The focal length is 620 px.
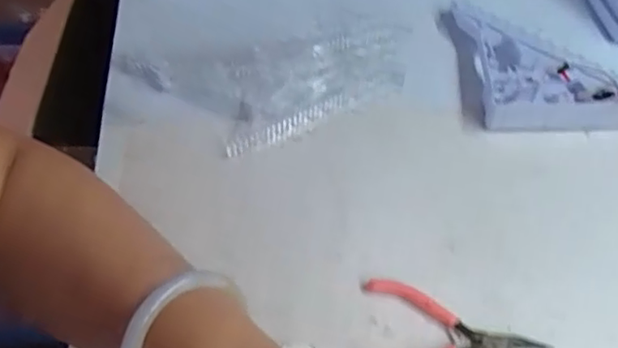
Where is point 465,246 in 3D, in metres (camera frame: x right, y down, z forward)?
(0.110, 0.051, 0.433)

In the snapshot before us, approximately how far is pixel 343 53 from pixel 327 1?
0.271ft

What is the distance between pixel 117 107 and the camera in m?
0.505

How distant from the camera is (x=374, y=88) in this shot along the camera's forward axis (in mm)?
518

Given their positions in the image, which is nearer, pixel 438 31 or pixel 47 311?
pixel 47 311

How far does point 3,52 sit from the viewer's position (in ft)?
3.395

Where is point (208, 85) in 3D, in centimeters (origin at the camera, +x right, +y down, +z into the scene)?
(-8.4, -7.4, 51.2)

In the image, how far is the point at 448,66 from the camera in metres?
0.555

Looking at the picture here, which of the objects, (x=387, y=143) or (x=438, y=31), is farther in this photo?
(x=438, y=31)

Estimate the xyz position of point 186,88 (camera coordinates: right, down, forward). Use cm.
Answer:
(-10.1, -7.1, 51.1)

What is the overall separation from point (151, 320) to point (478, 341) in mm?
216

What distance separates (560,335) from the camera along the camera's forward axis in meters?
0.394

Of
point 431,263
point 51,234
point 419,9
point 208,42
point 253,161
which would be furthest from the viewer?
point 419,9

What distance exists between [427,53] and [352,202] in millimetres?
185

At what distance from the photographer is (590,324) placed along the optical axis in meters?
0.401

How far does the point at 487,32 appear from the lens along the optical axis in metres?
0.564

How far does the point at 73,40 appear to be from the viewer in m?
1.533

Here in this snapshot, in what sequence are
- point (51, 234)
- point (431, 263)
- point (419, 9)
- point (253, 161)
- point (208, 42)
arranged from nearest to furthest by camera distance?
point (51, 234), point (431, 263), point (253, 161), point (208, 42), point (419, 9)

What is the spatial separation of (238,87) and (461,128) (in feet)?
0.614

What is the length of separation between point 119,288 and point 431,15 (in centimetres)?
41.6

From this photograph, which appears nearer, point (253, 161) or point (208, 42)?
point (253, 161)

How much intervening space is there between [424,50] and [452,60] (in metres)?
0.026

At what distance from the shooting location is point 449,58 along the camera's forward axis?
56.1 cm
